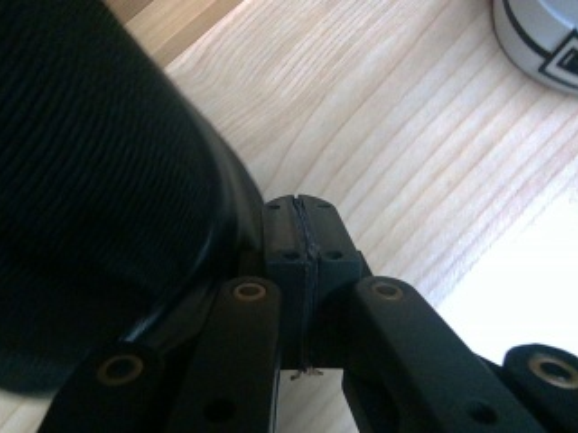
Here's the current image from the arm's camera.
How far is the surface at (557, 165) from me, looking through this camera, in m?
0.13 m
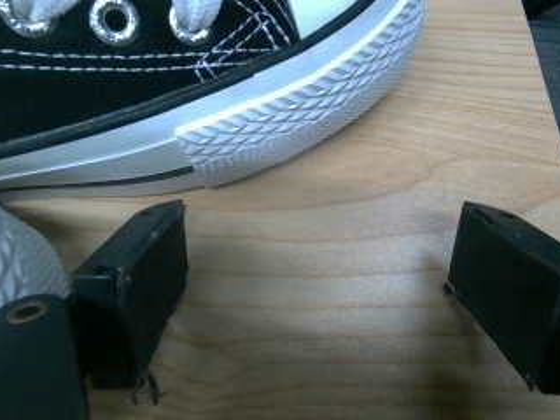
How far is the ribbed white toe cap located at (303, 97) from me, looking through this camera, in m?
0.09 m
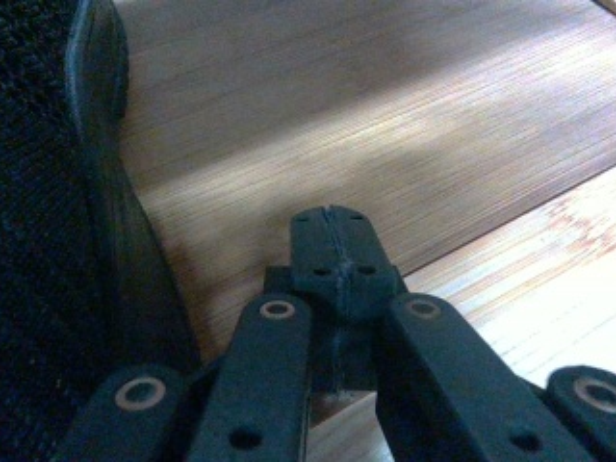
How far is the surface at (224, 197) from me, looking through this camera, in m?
0.13 m
